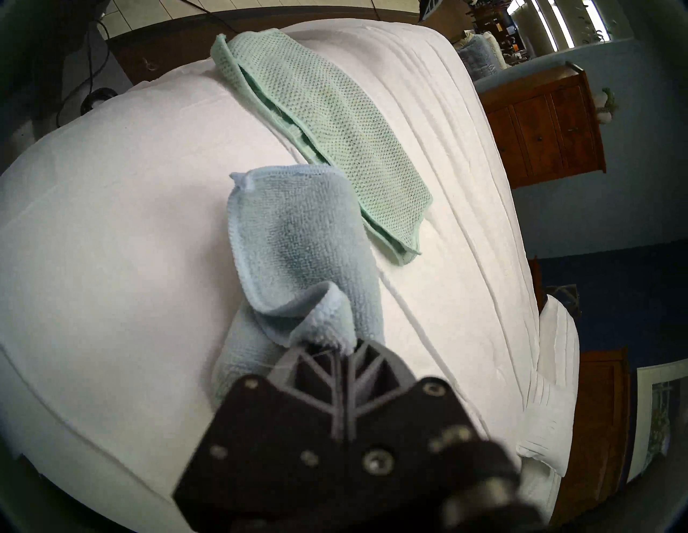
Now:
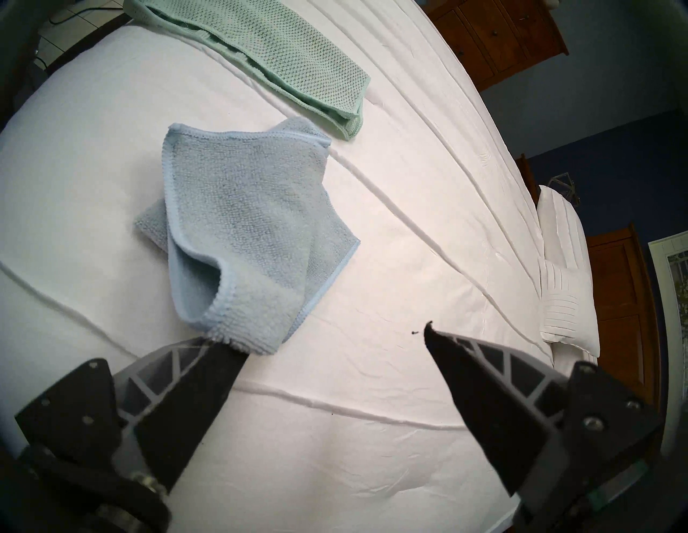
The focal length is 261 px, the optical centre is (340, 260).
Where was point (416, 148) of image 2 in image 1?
[454, 269]
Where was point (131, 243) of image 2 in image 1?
[179, 385]
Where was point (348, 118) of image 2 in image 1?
[408, 251]
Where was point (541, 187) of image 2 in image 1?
[548, 296]
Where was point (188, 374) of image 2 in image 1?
on the gripper
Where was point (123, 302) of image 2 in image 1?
[161, 446]
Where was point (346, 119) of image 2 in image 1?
[406, 251]
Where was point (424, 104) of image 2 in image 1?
[469, 220]
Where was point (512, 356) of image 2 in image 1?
on the gripper
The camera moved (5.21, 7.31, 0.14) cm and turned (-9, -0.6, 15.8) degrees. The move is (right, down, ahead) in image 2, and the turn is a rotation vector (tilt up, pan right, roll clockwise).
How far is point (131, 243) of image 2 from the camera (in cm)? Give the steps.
Match in image 1: (179, 385)
Lens distortion: too large to triangulate
Depth by eye ≈ 13.1 cm
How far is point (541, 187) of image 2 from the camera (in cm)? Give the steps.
Match in image 1: (548, 296)
Lens distortion: too large to triangulate
Depth by eye ≈ 125.6 cm
